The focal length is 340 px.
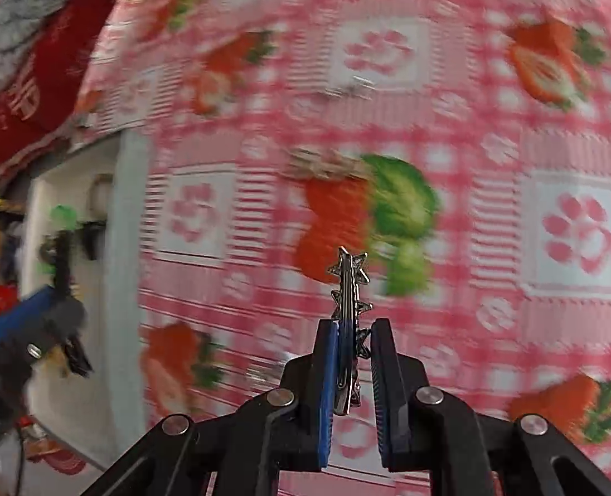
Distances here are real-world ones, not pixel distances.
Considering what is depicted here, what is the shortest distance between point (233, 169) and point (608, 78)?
0.275 m

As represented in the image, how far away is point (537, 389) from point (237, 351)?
0.183 m

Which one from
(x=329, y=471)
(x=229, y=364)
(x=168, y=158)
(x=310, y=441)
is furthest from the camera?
(x=168, y=158)

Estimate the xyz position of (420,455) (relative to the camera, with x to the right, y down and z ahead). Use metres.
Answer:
(0.023, 0.044, 0.060)

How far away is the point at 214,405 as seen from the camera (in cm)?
21.8

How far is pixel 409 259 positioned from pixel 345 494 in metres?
0.153

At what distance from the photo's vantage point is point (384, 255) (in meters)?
0.187

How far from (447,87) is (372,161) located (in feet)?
0.231

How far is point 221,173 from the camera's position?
0.240 metres

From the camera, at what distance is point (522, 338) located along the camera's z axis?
0.151 m

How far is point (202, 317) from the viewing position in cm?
22.9

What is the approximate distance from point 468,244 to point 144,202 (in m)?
0.247

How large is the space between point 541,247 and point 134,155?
298mm

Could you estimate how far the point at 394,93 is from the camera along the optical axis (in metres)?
0.199

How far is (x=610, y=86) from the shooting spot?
140 mm

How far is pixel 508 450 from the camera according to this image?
0.183ft

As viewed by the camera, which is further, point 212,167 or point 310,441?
point 212,167

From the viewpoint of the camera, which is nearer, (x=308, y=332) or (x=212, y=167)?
(x=308, y=332)

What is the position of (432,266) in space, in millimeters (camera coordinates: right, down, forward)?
(68, 10, 176)

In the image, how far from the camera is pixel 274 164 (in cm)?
22.4

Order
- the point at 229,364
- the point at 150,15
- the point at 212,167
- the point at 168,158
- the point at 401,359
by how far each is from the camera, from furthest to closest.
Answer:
the point at 150,15 > the point at 168,158 > the point at 212,167 > the point at 229,364 > the point at 401,359

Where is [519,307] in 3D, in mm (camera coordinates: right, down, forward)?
(112, 32, 154)
